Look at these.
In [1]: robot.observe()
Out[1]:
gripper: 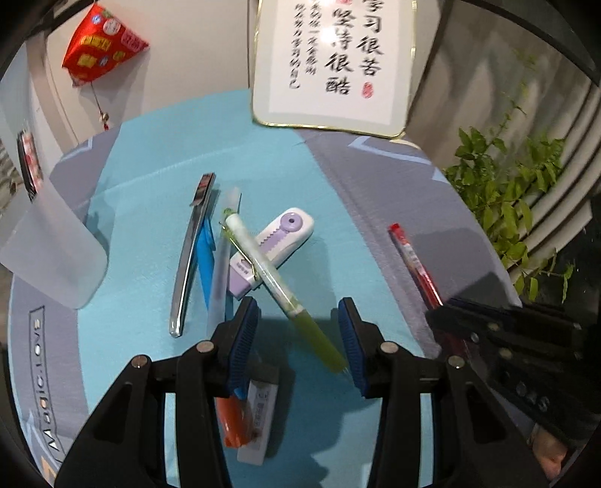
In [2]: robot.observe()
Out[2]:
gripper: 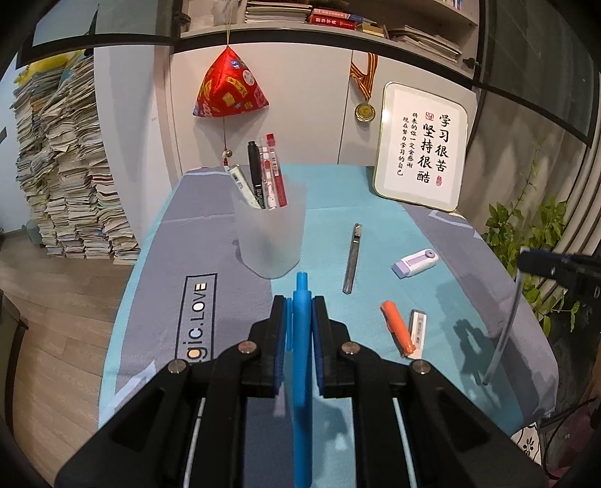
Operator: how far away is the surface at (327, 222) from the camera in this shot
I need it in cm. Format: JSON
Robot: {"answer_cm": 34.5}
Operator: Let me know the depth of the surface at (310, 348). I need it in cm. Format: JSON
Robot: {"answer_cm": 11.0}
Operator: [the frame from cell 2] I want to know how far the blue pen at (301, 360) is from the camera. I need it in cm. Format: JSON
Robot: {"answer_cm": 10.5}
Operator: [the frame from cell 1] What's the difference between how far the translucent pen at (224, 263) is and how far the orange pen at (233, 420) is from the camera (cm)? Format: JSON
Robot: {"answer_cm": 4.5}
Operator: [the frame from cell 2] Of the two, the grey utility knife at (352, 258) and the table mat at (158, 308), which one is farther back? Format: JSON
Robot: {"answer": "grey utility knife"}
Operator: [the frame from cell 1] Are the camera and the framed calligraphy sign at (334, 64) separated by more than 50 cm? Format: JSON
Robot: {"answer": false}
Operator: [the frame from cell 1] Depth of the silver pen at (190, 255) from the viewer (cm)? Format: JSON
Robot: {"answer_cm": 14.3}
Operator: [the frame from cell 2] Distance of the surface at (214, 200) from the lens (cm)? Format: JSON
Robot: {"answer_cm": 37.0}
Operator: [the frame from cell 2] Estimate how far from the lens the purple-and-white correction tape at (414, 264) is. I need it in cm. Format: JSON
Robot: {"answer_cm": 27.2}
